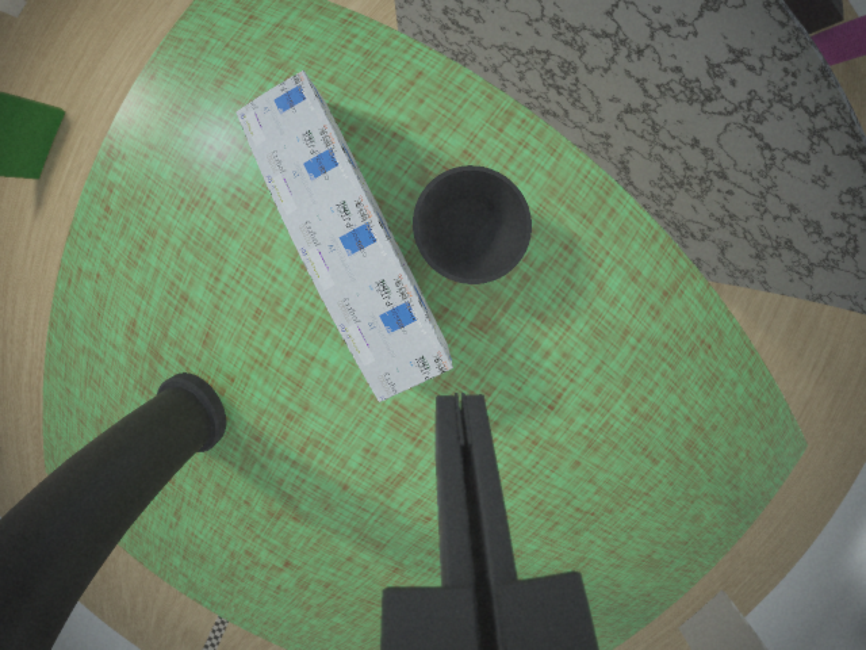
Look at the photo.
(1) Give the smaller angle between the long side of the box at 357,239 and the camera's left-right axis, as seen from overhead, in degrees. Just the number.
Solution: 64
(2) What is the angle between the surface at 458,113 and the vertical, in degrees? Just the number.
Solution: 90
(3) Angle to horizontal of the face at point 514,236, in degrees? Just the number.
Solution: 68
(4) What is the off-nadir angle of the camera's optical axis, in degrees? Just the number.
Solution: 12
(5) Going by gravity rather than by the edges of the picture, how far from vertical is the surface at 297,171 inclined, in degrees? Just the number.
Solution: 90
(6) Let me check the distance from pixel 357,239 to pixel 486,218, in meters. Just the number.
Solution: 0.12
